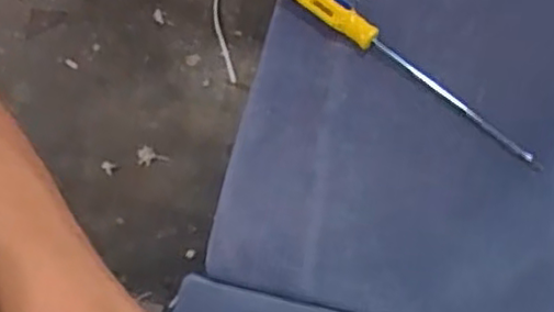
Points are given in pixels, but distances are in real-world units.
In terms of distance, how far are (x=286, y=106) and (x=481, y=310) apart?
0.870 feet

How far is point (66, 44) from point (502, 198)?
1350 millimetres

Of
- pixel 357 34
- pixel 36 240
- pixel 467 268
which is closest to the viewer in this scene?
pixel 36 240

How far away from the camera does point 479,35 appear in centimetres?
73.1

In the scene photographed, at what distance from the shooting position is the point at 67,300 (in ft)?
0.812

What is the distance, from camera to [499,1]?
0.744m

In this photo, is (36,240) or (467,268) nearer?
(36,240)

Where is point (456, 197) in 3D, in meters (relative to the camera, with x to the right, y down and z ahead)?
(0.170, 0.039, 0.670)

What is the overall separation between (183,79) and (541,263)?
1.141 m

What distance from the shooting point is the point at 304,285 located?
26.26 inches

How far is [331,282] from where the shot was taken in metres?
0.665

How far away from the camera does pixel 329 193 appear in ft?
2.280

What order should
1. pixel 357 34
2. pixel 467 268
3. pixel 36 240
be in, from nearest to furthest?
1. pixel 36 240
2. pixel 467 268
3. pixel 357 34

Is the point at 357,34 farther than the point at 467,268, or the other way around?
the point at 357,34

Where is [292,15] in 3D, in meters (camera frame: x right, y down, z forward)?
(0.017, -0.140, 0.735)

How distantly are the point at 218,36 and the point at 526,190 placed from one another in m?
1.131

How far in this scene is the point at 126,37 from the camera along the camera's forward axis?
1.743 meters

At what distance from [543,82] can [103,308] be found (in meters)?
0.576

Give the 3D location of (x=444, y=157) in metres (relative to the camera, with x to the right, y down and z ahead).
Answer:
(0.162, 0.002, 0.685)

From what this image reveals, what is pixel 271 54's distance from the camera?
728mm

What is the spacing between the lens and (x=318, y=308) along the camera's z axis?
65.9 cm

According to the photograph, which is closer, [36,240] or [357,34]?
[36,240]

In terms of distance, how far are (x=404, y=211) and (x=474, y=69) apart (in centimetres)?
16.4
